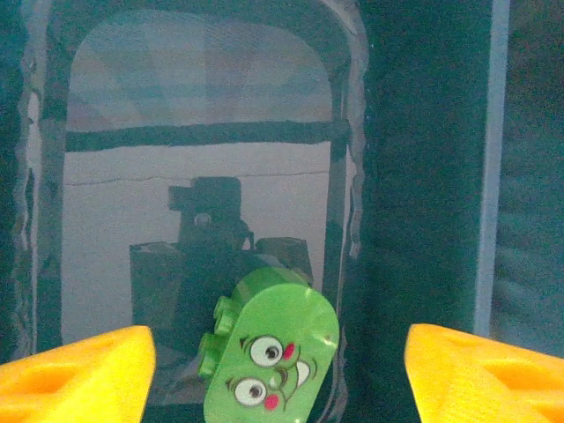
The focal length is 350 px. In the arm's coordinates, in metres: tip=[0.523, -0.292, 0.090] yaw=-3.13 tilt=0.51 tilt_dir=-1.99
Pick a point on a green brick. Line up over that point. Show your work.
Green brick: pixel (273, 352)
Going straight down, the gripper lands at: (263, 318)
Gap right in the picture ≈ 0.003 m
Gap up in the picture ≈ -0.011 m
Picture right, in the arm's axes = (cos(yaw), sin(yaw)) = (cos(-3.13), sin(-3.13)) = (-1.000, -0.012)
Picture up, in the arm's axes = (-sin(yaw), cos(yaw)) = (0.012, -1.000)
Move = gap right × picture right + gap up × picture up = 0.003 × (-1.000, -0.012) + (-0.011) × (0.012, -1.000) = (-0.003, 0.011) m
Target = tip + move = (0.523, -0.292) + (-0.003, 0.011) = (0.520, -0.281) m
Distance to move = √((-0.003)² + 0.011²) = 0.011 m
Lined up to begin with (within 0.02 m)? 0.011 < 0.02, so yes
